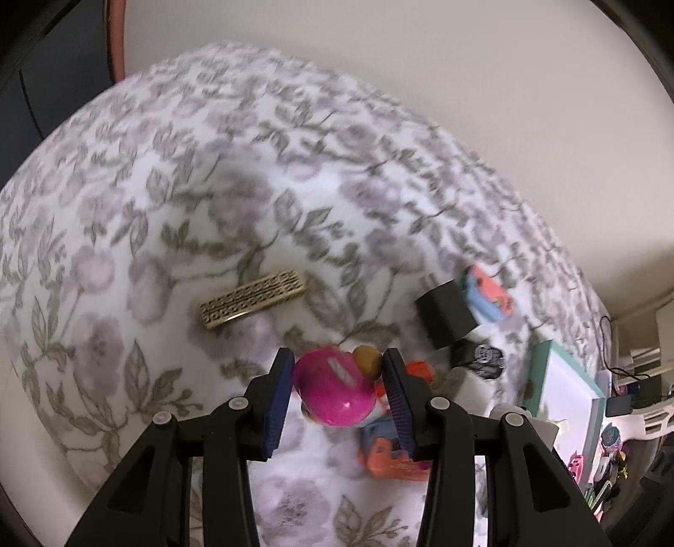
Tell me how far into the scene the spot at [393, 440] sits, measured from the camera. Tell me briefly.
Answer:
About 167 millimeters from the camera.
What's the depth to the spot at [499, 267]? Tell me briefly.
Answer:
That's 288 millimeters.
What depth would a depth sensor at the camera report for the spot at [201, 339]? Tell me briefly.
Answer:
About 174 millimeters from the camera.
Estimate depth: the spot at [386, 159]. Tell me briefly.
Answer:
Estimated at 301 millimeters.
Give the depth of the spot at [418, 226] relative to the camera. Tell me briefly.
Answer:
I'd say 271 millimeters.
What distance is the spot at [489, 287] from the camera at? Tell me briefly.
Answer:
246 millimeters from the camera.
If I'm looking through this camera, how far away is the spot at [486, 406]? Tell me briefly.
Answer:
Approximately 187 millimeters.
